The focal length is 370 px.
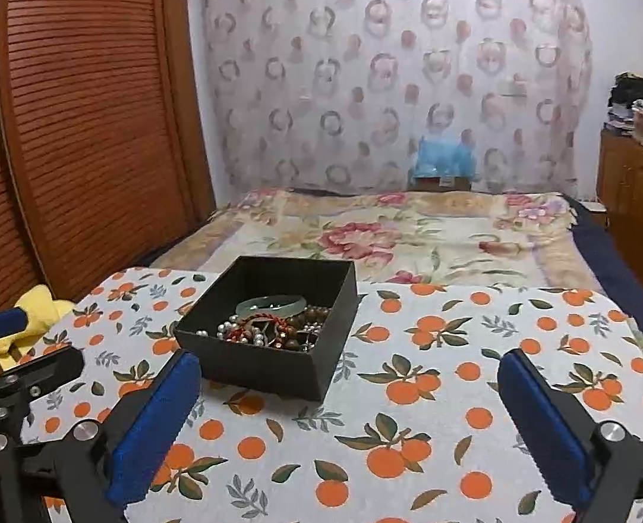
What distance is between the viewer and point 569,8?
1298 mm

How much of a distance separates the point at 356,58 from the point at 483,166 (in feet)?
3.144

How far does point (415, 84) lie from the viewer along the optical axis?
6.029ft

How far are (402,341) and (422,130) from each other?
1.897 m

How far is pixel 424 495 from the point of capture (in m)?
0.192

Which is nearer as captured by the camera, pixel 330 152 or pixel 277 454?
pixel 277 454

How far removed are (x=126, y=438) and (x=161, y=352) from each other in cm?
31.0

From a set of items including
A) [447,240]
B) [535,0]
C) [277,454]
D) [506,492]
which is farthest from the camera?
[535,0]

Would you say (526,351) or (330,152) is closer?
(526,351)

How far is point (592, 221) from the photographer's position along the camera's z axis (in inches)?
41.92

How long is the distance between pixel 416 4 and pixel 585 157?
4.347 feet

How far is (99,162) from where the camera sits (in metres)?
0.958

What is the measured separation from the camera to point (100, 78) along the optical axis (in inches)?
35.07

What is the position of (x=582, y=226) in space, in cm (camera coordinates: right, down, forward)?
(91.4, -11.7, 104.5)

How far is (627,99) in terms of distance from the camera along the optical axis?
127.5 cm

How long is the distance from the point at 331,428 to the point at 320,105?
6.768 feet

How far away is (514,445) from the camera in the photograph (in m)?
0.208

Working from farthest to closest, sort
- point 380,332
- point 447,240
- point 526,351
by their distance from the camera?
1. point 447,240
2. point 380,332
3. point 526,351

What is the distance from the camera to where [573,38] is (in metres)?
1.374

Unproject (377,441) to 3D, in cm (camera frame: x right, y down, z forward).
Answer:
(3.8, 12.9, 23.6)

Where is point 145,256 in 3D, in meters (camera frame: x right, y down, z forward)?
(-0.585, -0.013, 1.119)

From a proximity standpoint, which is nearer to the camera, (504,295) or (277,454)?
(277,454)

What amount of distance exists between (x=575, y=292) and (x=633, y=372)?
12.8 centimetres
